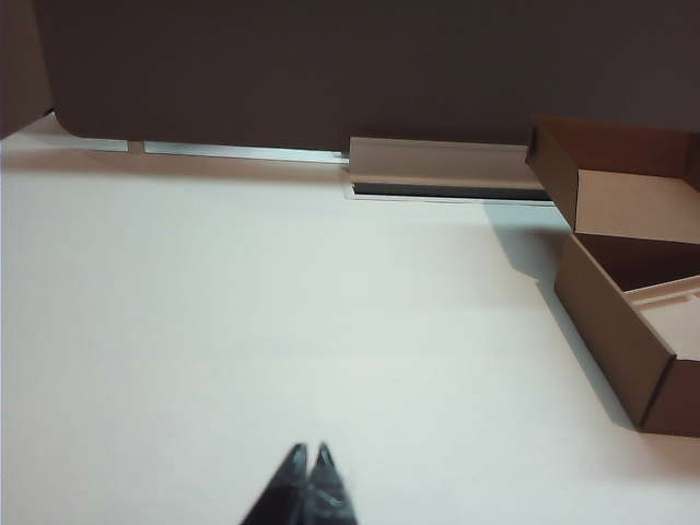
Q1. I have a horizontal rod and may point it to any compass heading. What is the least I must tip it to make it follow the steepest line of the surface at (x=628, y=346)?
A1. 87°

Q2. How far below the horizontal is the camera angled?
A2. 28°

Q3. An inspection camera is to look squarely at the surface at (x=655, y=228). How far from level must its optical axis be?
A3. 87°

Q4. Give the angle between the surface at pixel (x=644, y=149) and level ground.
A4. 75°

